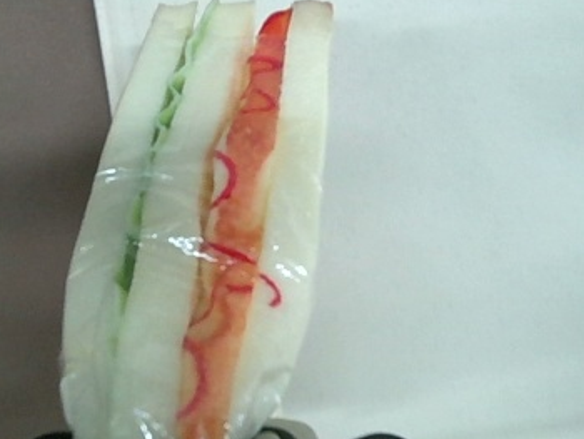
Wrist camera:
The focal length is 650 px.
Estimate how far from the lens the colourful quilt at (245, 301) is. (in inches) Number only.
Not found.
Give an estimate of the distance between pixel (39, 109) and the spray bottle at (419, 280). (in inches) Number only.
Not in view.
